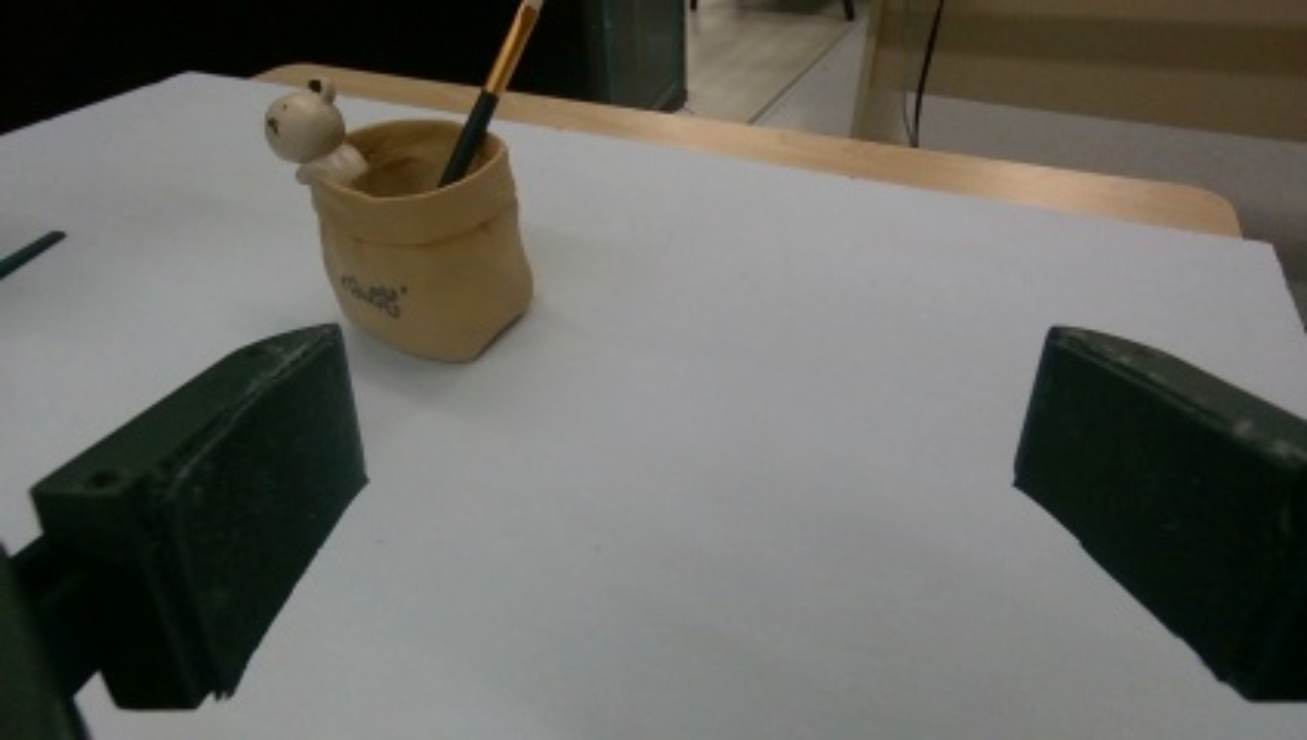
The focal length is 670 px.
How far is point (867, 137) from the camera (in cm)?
158.7
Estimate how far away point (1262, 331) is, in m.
0.267
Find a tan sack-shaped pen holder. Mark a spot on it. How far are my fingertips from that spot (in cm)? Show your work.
Where the fingertips would meet: at (705, 408), depth ≈ 11.2 cm
Tan sack-shaped pen holder: at (430, 269), depth ≈ 24.6 cm
Ahead = object depth - fingertip depth = 24.6 - 11.2 = 13.4 cm
Right of the fingertips ≈ -9.0 cm
Down from the fingertips ≈ -4.3 cm
Total distance = √(ahead² + right² + down²) = √(13.4² + (-9.0)² + (-4.3)²) = 16.7 cm
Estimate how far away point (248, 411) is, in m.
0.066
